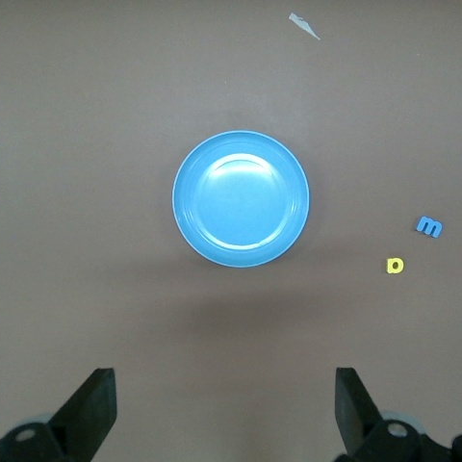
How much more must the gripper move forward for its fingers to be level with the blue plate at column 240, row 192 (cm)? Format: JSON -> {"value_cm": 39.9}
